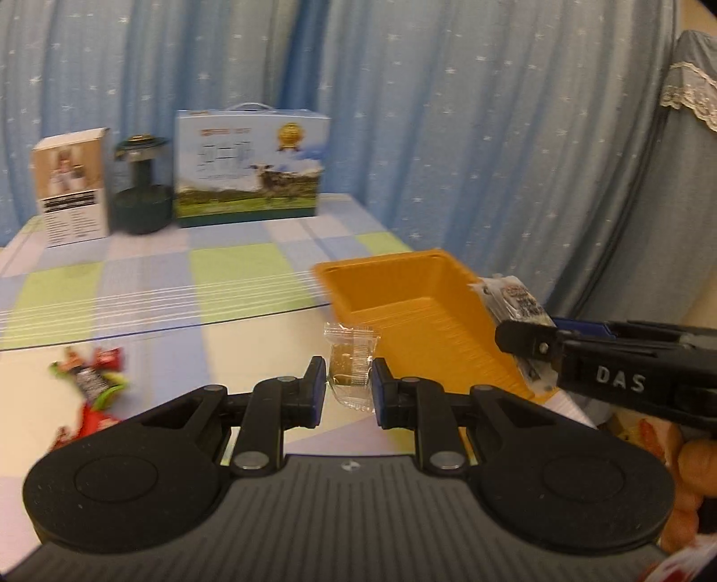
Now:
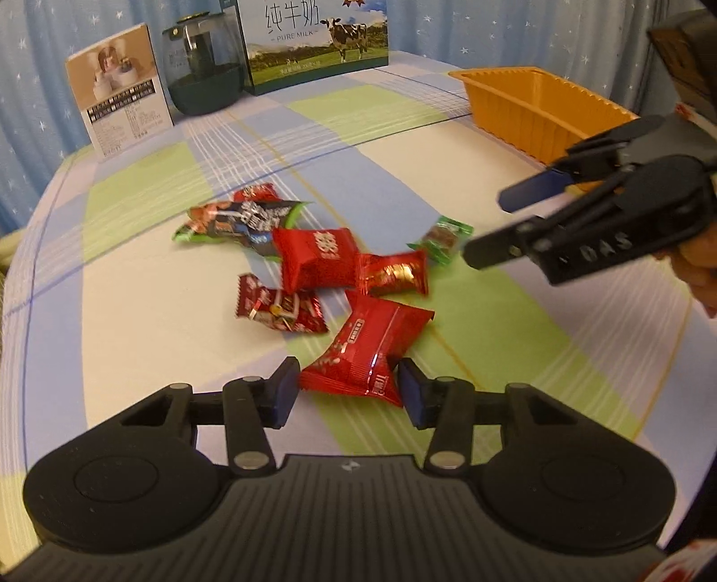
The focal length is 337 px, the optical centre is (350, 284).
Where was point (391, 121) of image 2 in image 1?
[256, 301]
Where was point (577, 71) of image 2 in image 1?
[539, 228]
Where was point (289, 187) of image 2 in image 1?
[135, 355]
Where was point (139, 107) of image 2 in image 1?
[83, 212]
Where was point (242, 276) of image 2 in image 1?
[63, 427]
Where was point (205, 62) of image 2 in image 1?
[143, 187]
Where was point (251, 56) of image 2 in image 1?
[180, 190]
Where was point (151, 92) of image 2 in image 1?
[94, 202]
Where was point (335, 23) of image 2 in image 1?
[265, 169]
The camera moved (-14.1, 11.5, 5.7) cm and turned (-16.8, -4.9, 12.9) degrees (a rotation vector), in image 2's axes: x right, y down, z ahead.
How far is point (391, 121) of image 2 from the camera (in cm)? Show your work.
Same point in image 1: (256, 301)
Lens distortion: too large to triangulate
Depth by eye ≈ 36.5 cm
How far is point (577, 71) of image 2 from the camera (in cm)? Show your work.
Same point in image 1: (539, 228)
Lens distortion: too large to triangulate
Depth by eye ≈ 75.9 cm
